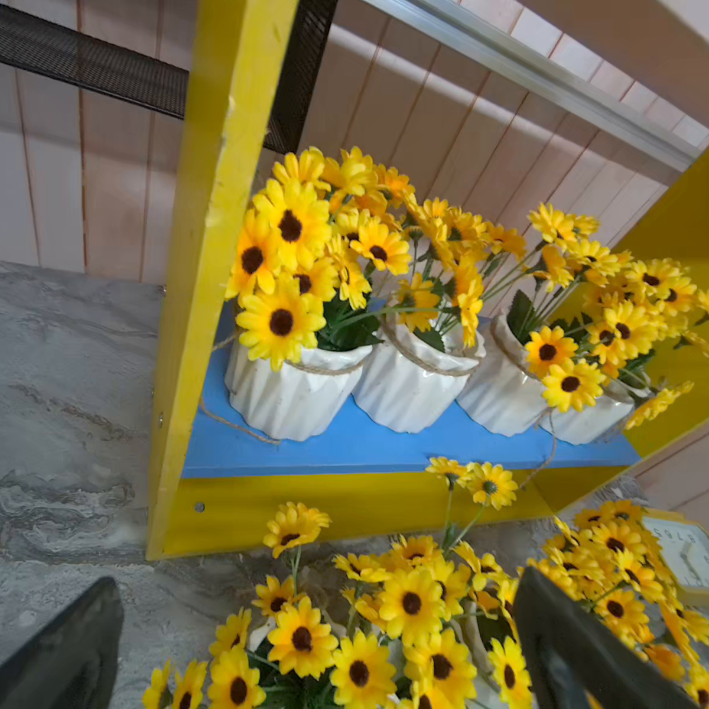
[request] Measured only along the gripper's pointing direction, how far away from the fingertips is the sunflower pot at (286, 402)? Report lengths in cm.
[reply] 15.2 centimeters
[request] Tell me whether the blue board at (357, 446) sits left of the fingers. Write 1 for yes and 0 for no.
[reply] 0
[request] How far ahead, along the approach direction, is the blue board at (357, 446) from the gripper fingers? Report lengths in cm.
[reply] 18.0 centimeters
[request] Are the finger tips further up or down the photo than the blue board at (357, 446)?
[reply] down
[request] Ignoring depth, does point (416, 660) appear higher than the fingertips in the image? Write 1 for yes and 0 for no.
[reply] 0
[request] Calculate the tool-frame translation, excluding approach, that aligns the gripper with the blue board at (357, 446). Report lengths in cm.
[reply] 2.9 centimeters to the right, 10.1 centimeters down
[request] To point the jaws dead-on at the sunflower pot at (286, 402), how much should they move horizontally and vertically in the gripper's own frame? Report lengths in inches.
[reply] 0.8 inches to the left, 1.8 inches down
